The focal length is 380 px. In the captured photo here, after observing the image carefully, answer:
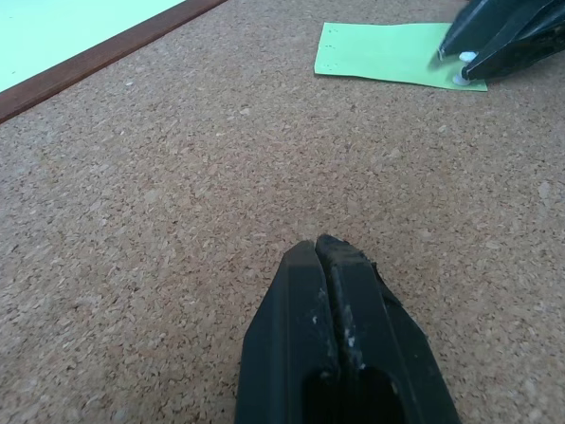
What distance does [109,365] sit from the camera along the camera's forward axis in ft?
0.290

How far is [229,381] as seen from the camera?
0.085 meters

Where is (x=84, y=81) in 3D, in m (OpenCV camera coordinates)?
(-0.090, -0.059, 0.169)

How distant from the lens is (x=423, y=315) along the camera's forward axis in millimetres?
93

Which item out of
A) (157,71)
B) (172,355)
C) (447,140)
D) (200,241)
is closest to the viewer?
(172,355)

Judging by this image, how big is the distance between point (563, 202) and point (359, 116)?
0.243ft

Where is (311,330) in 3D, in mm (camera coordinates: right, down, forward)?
(5, 20, 62)

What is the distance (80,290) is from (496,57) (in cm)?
16.8

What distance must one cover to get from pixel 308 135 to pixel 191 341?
8.3 cm

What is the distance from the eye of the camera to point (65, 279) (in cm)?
10.4

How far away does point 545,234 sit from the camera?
0.106 metres

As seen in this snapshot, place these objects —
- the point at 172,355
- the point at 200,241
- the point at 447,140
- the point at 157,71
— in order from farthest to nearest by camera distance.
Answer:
1. the point at 157,71
2. the point at 447,140
3. the point at 200,241
4. the point at 172,355

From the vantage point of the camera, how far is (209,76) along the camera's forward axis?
0.547 feet

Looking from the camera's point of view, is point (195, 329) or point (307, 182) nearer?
point (195, 329)

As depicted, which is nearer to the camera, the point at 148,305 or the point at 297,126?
the point at 148,305

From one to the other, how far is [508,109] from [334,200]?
0.087 m

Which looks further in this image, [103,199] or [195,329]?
[103,199]

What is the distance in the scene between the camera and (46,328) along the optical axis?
0.311 feet

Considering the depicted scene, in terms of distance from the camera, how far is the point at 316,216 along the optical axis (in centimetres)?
11.4

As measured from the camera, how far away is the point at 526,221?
11.0 centimetres

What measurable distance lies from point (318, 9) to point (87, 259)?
17.9 centimetres

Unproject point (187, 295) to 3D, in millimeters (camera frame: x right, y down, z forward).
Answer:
(-25, 22, 99)

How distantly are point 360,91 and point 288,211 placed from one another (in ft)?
0.233
